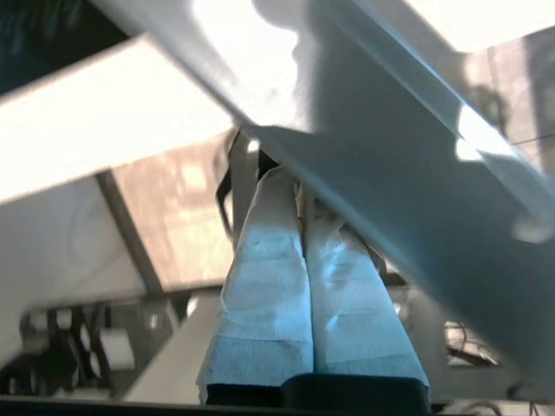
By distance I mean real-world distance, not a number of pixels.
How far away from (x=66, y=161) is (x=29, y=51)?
114 mm

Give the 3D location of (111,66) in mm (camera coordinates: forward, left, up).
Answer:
(376, 159, 135)

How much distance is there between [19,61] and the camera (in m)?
0.389

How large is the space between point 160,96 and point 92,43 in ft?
0.264

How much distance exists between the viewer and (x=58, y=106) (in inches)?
15.81

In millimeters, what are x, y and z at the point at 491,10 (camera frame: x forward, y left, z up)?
(308, -160, 148)

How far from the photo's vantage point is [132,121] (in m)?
0.394

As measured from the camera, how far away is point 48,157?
1.398 ft

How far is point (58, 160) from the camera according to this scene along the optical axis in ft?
1.395

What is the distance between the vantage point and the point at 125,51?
0.369 meters

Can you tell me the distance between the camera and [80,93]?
0.393 m

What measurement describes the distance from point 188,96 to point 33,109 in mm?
175

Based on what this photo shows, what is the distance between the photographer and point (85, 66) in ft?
1.247

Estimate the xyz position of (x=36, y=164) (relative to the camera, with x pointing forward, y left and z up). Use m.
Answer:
(0.432, 0.268, 0.048)

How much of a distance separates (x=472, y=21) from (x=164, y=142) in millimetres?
283

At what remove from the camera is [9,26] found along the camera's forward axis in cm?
37.6
